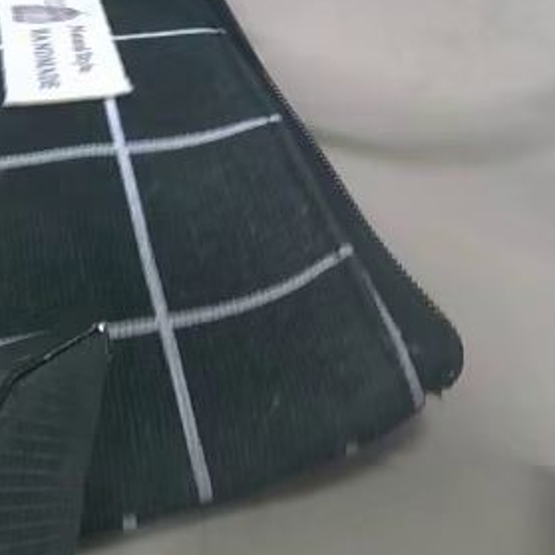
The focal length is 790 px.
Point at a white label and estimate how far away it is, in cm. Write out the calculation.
Position in the image: (60, 56)
Edge pixels: (2, 48), (111, 36)
Size in pixels = √((111 - 2)² + (48 - 36)²) = 110 px
Physical size ≈ 2.3 cm
Distance from the camera = focal length · physical size / size in pixels = 790 · 2.3 / 110 = 16.5 cm
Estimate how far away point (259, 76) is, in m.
0.17
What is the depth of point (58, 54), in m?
0.17
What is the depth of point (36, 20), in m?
0.17
